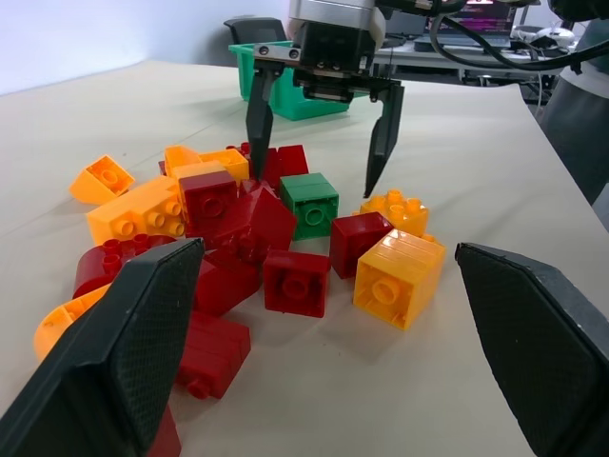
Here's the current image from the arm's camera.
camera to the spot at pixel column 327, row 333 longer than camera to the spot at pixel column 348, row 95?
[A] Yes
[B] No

[B]

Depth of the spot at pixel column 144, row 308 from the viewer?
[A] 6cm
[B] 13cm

[A]

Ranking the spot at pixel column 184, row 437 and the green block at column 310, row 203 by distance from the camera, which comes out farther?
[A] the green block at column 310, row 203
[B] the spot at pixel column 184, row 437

[A]

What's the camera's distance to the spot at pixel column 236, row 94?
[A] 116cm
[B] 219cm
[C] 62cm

[C]

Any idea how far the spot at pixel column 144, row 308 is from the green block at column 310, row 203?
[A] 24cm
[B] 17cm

[B]

